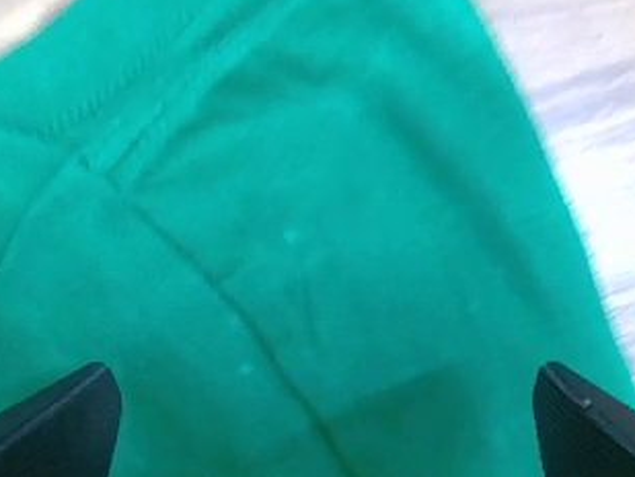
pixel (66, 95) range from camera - 17 cm
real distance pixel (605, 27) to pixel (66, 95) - 12 cm
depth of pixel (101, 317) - 17 cm
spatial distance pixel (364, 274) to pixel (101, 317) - 6 cm
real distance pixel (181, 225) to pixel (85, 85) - 4 cm
